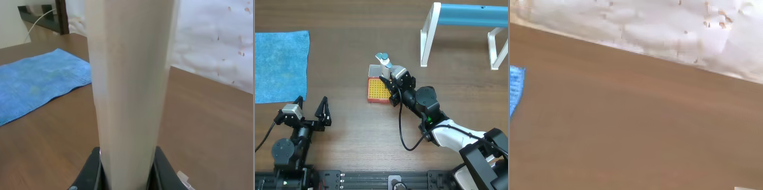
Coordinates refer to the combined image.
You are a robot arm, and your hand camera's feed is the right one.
Prompt: Guess how far point (672, 175) is from the lens. Use mm.
Response: 368 mm.

Prompt: Can you estimate how far point (557, 75) is from point (637, 106) (mm)?
Response: 123 mm.

Prompt: Measure point (588, 49) to point (520, 20), straight line. Use mm.
Response: 127 mm.

